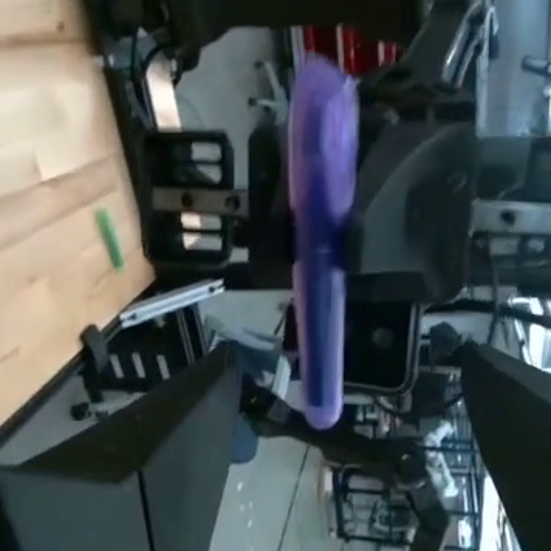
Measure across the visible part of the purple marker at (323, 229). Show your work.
Actual size ≈ 8.9 cm
Endpoints: (323, 59), (323, 427)
Size in the image = 427 − 59 = 368 px
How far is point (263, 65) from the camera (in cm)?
406.9
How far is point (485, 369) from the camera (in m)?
0.095
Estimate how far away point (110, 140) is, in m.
0.657
